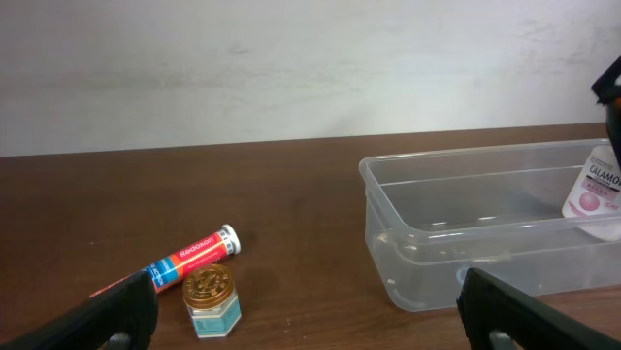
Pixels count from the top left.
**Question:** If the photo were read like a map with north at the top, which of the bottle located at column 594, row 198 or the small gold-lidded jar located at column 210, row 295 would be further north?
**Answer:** The bottle.

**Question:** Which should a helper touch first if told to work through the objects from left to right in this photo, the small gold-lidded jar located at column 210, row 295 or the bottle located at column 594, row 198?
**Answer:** The small gold-lidded jar.

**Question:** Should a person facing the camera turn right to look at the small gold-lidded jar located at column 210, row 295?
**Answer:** Yes.

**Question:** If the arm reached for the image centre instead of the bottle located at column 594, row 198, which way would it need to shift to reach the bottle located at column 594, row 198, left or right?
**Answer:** Right.

